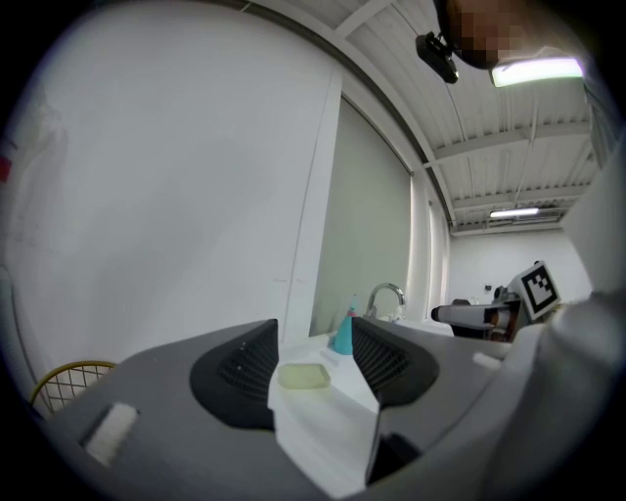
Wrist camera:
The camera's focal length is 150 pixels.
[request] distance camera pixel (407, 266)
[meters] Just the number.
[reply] 1.408
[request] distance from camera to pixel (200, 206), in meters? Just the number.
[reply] 0.283
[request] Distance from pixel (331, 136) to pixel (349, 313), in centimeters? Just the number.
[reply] 72.8
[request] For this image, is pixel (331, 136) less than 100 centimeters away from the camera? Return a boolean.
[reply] True
